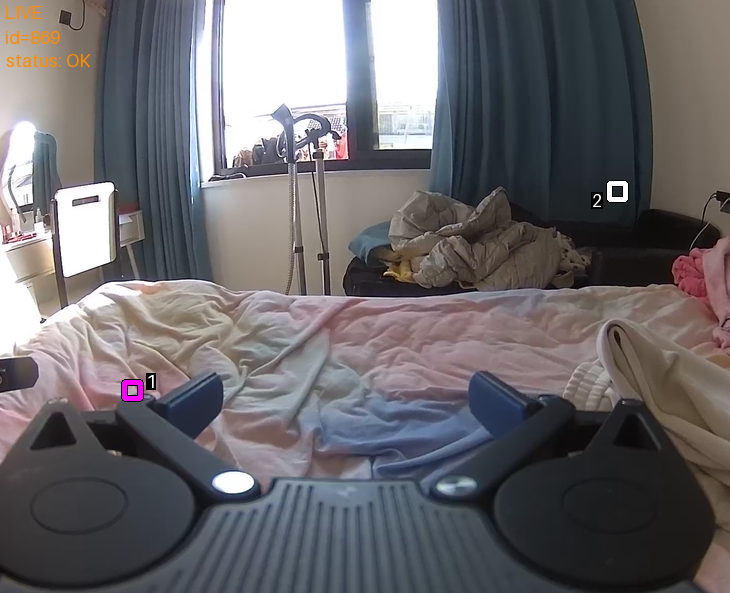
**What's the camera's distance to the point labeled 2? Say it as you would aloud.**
One hundred fifty-nine centimetres

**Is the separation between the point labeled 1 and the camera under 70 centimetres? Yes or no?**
Yes

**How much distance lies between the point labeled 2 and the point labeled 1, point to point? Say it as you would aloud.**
Two hundred ten centimetres

